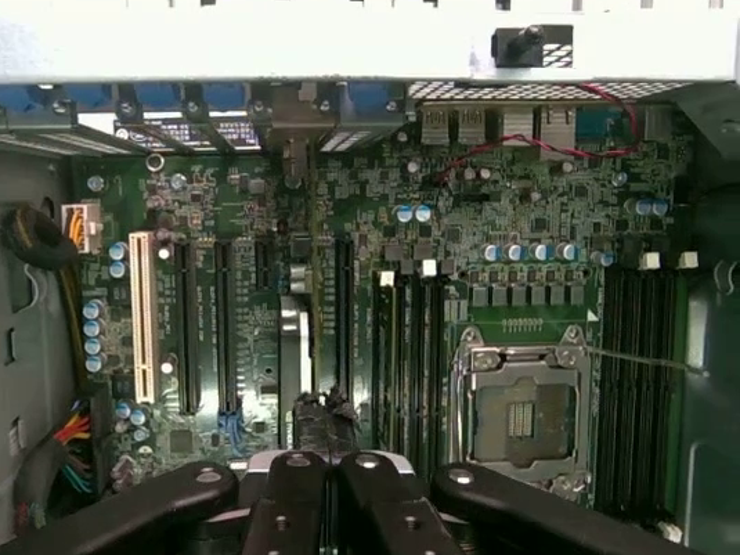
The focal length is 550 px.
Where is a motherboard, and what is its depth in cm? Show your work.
Position in the image: (412, 292)
Edges: (84, 299), (631, 304)
Size in the image = √((631 - 84)² + (304 - 299)²) = 547 px
True size ≈ 28.7 cm
Distance = focal length × true size / size in the image = 550 × 28.7 / 547 = 28.9 cm
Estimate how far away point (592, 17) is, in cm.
12.8
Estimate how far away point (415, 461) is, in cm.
29.0
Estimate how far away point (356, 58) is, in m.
0.13
